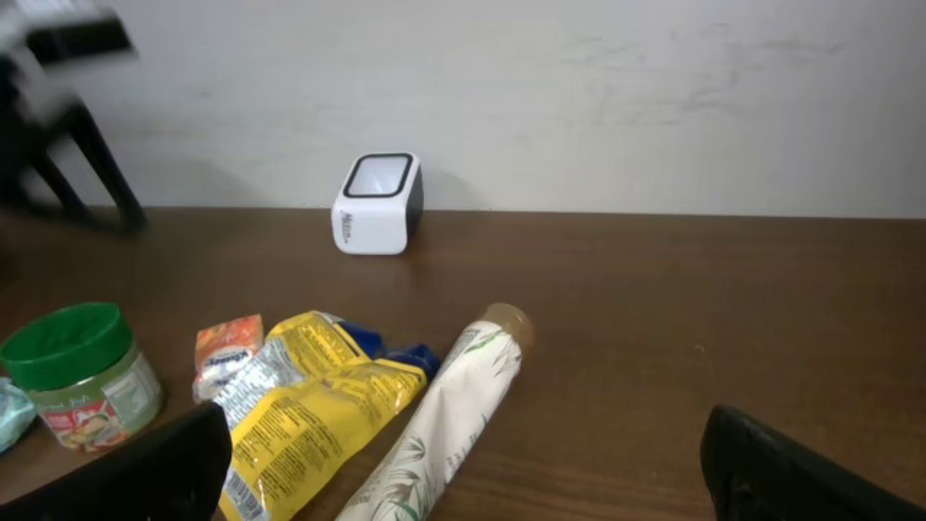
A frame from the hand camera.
Q1. how far left or right do the fingers have to go to be in line with the white tube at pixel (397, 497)
A) right: 0.029 m B) left: 0.029 m
A1. B) left: 0.029 m

Q2. how far is the hand from the green lid at the finger tips
A) 0.314 m B) 0.478 m
A2. A) 0.314 m

Q3. On the wrist camera, does the arm need to shift up or down to be pointed dead at the white tube?
A) down B) up
A3. A) down

Q4. How far ahead of the fingertips is the white tube, measured along the gripper's pointing direction?
A) 0.039 m B) 0.333 m C) 0.080 m D) 0.164 m
A4. C) 0.080 m

